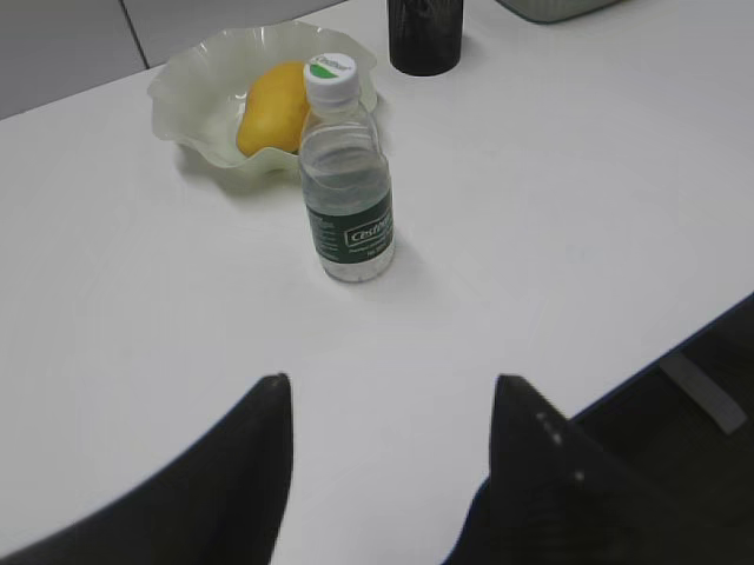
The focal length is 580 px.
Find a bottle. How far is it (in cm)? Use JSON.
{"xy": [344, 164], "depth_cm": 35.4}
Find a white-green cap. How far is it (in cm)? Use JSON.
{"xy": [331, 75], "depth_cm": 31.9}
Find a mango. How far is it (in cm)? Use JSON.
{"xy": [276, 111], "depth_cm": 50.5}
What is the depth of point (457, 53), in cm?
61.5
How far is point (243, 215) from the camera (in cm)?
49.1
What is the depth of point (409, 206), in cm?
48.5
